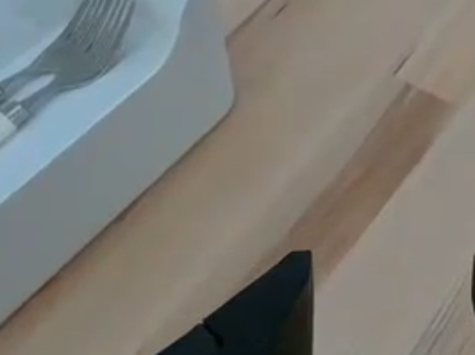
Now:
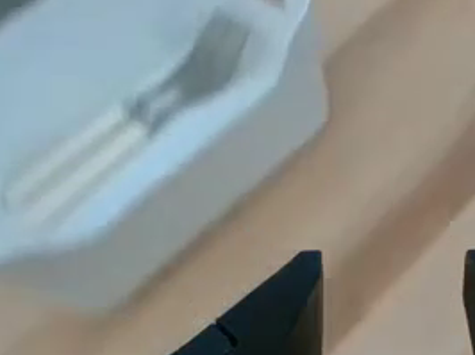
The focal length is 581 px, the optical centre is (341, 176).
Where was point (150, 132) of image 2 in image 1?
[18, 123]
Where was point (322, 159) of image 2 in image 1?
[228, 147]
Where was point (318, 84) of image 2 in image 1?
[220, 60]
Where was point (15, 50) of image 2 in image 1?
out of view
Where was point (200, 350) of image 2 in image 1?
on the gripper
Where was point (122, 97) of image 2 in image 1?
out of view
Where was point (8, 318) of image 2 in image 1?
out of view
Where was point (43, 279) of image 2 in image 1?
out of view
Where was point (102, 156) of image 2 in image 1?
out of view
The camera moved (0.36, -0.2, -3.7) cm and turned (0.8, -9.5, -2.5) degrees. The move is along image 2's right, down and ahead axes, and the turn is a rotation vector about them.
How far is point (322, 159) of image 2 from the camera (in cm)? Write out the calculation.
Match in image 1: (228, 147)
Lens distortion: small
With the camera's turn undone = (228, 147) rotated by (-0.8, 9.5, 2.5) degrees = (327, 153)
Disparity in y = 153 - 159 = -6 px, too small to triangulate
Depth by eye ~ 31.6 cm
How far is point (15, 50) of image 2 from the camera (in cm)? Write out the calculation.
Match in image 1: out of view, so can't triangulate
Depth by eye ~ 31.1 cm
